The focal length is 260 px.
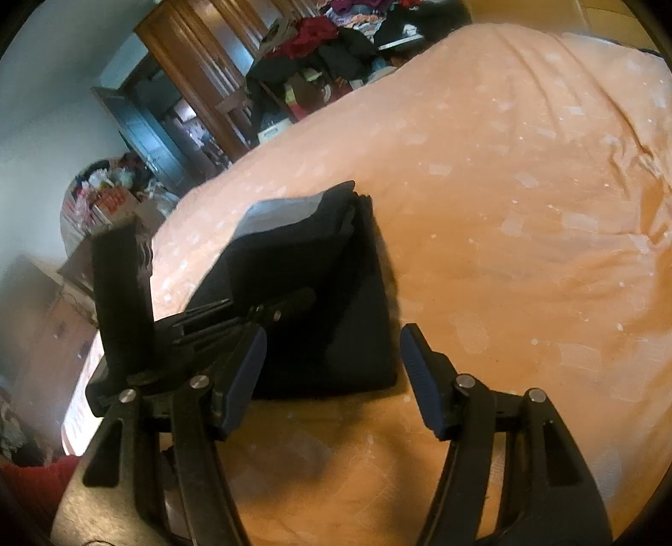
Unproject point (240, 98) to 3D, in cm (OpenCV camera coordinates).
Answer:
(-78.8, -142.9, 170.5)

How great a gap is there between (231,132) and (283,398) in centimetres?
232.4

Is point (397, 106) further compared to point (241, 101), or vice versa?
point (241, 101)

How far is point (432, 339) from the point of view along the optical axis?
19.0cm

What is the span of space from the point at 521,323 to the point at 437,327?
69 mm

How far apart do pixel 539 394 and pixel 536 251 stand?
6.80 inches

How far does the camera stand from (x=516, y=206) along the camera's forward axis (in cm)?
22.2

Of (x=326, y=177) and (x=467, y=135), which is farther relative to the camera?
(x=326, y=177)

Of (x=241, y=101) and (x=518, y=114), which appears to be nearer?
(x=518, y=114)

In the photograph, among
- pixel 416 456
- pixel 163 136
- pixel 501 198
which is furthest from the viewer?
pixel 163 136

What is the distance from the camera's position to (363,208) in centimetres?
32.7

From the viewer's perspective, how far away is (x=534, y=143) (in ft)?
0.831

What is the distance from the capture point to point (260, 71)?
1185 mm

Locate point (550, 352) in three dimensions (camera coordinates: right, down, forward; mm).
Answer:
(149, 56, 130)

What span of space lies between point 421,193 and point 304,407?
0.914 ft

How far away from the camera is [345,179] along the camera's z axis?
1.454 ft

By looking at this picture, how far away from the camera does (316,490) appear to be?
144mm

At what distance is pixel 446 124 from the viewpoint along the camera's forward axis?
1.281ft

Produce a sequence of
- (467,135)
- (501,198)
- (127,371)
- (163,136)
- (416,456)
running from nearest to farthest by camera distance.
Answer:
(127,371) < (416,456) < (501,198) < (467,135) < (163,136)

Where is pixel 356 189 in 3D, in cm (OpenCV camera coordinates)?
(3.2, -13.3, 40.1)

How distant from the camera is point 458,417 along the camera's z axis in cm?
6.5

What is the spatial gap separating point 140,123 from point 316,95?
2.247 meters

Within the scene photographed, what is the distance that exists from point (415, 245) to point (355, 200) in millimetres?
121
